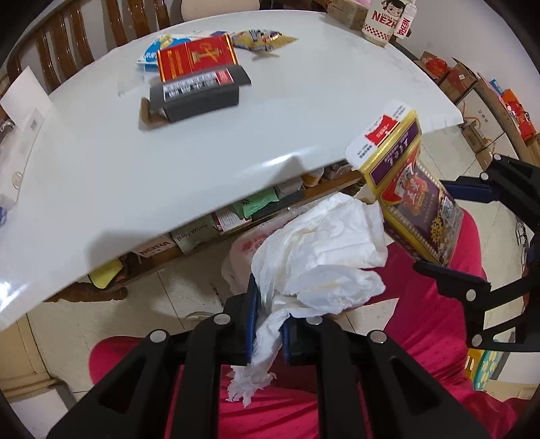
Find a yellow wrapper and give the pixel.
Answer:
(260, 36)

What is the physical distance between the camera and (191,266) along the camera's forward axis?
0.624 metres

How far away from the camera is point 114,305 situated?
554 millimetres

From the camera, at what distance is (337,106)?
0.195 m

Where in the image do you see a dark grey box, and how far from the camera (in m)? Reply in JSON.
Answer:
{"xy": [199, 91], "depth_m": 0.151}

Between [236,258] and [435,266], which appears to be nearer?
[435,266]

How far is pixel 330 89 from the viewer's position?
0.665 ft

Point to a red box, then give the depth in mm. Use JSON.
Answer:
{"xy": [195, 57], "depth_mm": 158}

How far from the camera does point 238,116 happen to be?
17.7 centimetres

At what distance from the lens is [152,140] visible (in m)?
0.163

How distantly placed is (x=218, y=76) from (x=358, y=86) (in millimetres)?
184

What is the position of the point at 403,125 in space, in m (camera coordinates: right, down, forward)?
(0.072, -0.054, 0.084)

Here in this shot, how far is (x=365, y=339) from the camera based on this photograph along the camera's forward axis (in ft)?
0.211

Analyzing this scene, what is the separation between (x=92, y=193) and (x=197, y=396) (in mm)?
198

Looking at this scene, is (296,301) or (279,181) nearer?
(296,301)

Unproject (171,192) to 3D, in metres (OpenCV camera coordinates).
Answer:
(-0.077, -0.027, 0.152)

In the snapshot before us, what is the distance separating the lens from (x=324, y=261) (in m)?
0.075

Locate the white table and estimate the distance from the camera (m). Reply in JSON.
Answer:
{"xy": [101, 162], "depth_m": 0.152}

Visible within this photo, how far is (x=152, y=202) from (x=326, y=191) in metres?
0.484

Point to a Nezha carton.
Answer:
(385, 20)

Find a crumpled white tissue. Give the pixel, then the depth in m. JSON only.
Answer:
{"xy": [323, 256], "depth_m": 0.075}

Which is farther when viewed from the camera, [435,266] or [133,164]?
[133,164]

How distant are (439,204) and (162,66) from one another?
28.3 cm
